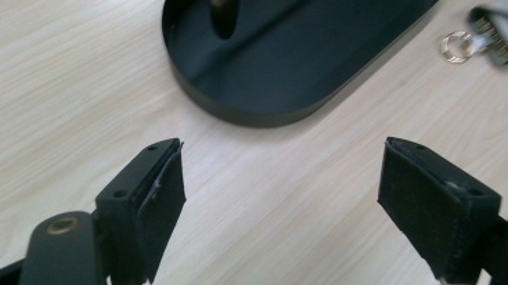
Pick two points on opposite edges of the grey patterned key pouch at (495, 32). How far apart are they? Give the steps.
True span ≈ 5.7 cm
Opposite edges: (490, 3), (501, 65)
Span in the image = √((501 − 490)² + (65 − 3)²) = 63 px
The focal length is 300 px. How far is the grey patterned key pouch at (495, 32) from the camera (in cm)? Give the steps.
Distance = focal length × true span ÷ span in the image = 300 × 5.7 ÷ 63 = 27.1 cm
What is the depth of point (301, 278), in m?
0.20
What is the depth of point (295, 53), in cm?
25.7
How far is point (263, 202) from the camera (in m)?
0.21
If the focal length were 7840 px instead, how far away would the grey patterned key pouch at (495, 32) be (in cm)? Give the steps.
Distance = focal length × true span ÷ span in the image = 7840 × 5.7 ÷ 63 = 709.3 cm
